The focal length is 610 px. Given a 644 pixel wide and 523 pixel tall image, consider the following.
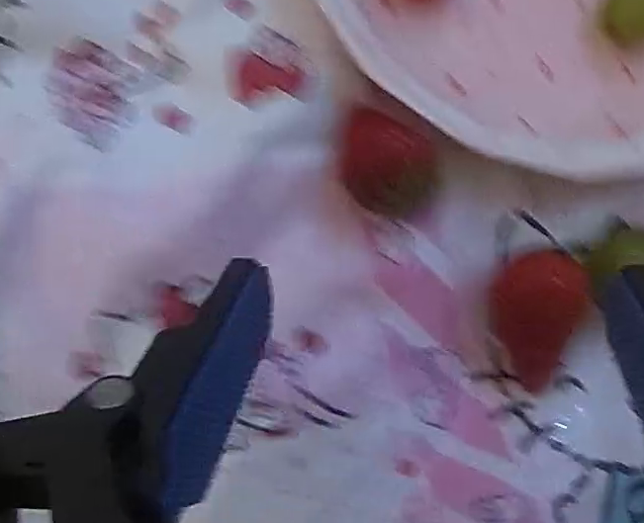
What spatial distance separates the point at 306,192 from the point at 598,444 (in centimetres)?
12.2

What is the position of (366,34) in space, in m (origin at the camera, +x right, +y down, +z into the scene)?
(0.014, -0.076, 0.193)

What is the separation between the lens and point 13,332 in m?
0.165

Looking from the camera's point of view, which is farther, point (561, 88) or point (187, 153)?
point (561, 88)

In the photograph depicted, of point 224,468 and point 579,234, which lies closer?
point 224,468

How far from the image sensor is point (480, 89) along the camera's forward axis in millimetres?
213

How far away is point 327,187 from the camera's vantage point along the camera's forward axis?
19.6cm

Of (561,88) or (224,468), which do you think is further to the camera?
(561,88)

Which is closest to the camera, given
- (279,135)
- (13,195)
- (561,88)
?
(13,195)

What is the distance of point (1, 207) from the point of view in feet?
0.552

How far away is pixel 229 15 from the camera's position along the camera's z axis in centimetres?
20.5

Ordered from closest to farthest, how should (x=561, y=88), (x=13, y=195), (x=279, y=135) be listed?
(x=13, y=195) → (x=279, y=135) → (x=561, y=88)

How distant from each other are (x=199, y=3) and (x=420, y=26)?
0.278ft

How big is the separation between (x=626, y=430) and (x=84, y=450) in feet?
0.534

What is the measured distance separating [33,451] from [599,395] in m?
0.167

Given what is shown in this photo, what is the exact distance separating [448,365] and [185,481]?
12.7 cm

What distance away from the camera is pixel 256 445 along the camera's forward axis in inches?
6.95

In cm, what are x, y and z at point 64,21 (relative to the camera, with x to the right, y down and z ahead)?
(-9.8, -8.1, 19.8)

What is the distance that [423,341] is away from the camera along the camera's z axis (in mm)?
191

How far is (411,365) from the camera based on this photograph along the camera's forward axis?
0.619ft

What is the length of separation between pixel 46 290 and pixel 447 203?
5.16 inches

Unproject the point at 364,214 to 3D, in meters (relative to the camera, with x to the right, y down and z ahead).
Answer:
(0.014, -0.015, 0.195)

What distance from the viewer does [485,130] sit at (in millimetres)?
188
